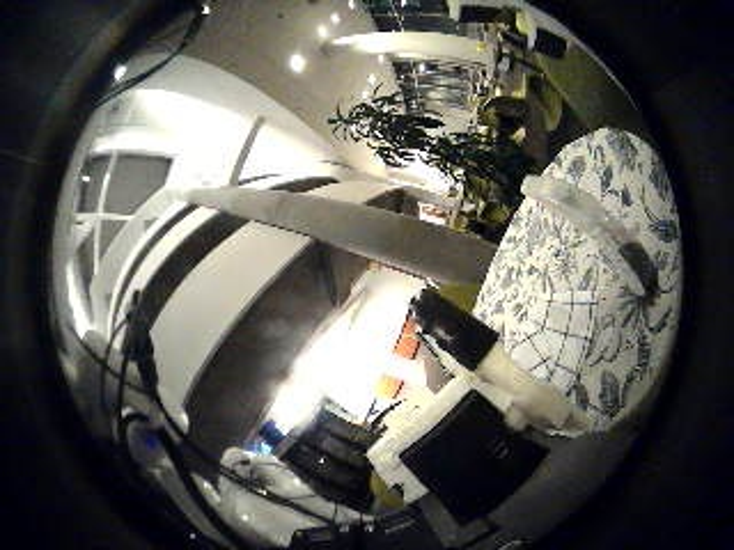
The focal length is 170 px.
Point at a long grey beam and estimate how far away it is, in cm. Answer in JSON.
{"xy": [322, 218], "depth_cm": 220.5}
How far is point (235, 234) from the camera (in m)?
2.413
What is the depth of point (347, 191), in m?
4.049
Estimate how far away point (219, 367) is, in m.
1.323
